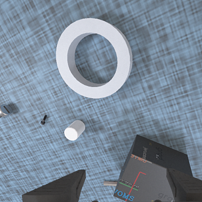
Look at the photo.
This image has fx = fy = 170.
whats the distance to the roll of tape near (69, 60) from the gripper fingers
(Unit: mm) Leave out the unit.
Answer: 191
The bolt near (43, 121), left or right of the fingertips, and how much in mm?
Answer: left: 153
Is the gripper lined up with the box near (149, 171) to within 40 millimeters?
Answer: no
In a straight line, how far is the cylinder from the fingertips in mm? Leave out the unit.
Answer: 167
